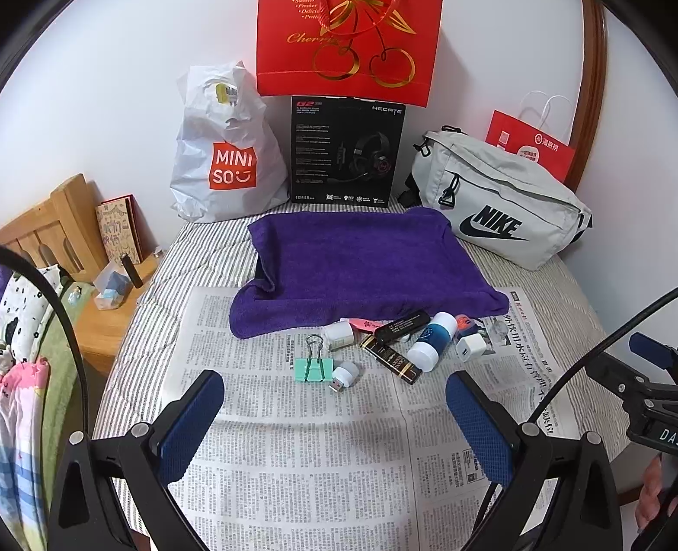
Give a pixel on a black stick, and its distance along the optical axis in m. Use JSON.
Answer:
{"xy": [402, 327], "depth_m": 0.309}

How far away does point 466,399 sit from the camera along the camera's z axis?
8.5 centimetres

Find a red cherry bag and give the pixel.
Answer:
[348, 44]

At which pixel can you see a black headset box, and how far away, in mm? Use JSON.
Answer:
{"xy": [347, 152], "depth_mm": 480}

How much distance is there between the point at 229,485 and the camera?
0.577 ft

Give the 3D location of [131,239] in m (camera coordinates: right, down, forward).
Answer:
(-0.614, -0.122, 0.609)

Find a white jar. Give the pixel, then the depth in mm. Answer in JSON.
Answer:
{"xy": [338, 334], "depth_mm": 295}

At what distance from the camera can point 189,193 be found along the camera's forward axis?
17.42 inches

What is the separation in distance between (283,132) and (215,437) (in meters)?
0.53

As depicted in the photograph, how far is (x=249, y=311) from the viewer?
302 mm

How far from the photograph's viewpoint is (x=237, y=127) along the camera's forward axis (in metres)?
0.34

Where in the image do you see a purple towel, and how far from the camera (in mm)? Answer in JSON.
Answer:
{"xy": [361, 260], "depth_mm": 424}

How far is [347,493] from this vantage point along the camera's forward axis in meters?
0.18

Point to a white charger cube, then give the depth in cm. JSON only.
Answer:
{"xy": [470, 347], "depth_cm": 28.9}

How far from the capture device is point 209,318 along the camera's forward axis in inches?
12.65

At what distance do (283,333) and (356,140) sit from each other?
0.38 metres

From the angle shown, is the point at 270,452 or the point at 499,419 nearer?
the point at 499,419

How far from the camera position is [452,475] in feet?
0.63

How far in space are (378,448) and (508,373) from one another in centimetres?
20.5

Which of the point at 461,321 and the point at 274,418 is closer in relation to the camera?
the point at 274,418

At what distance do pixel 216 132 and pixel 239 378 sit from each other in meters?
0.37

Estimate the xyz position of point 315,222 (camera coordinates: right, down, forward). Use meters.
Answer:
(-0.042, -0.094, 0.460)

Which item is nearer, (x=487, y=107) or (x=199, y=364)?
(x=199, y=364)
